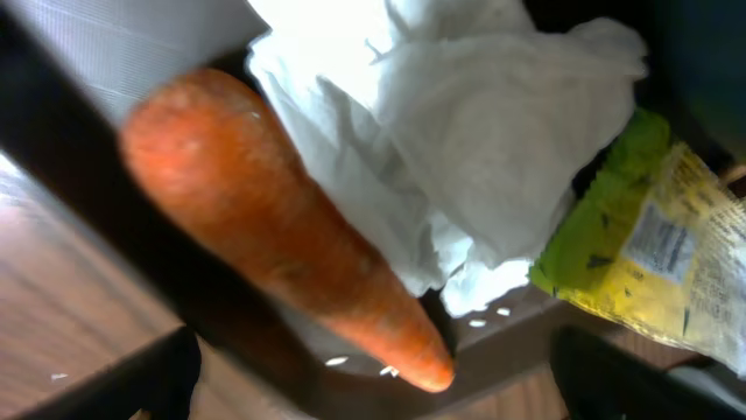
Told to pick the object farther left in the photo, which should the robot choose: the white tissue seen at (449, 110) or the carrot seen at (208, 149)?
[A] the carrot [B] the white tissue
[A] the carrot
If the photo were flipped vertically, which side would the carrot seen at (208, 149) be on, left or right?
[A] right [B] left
[B] left
